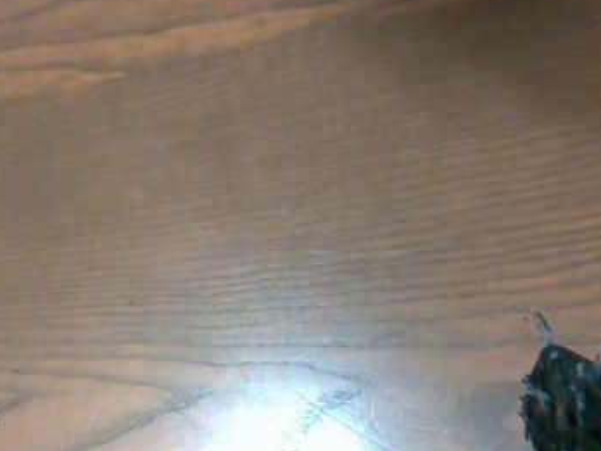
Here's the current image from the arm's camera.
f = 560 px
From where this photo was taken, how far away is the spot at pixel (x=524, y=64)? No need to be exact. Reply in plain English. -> About 270 millimeters from the camera.
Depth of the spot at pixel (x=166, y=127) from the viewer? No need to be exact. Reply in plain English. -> I'd estimate 306 millimeters.
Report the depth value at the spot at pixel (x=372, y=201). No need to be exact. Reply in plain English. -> Roughly 284 millimeters.
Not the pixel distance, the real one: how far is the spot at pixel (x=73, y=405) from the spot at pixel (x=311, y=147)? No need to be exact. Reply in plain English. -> That's roughly 202 millimeters.
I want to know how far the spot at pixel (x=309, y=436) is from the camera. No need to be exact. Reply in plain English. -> Somewhere near 291 millimeters.
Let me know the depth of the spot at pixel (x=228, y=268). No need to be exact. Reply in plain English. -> It's 299 millimeters away.
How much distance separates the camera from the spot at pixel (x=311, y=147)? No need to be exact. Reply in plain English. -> The camera is 290 millimeters from the spot at pixel (x=311, y=147).
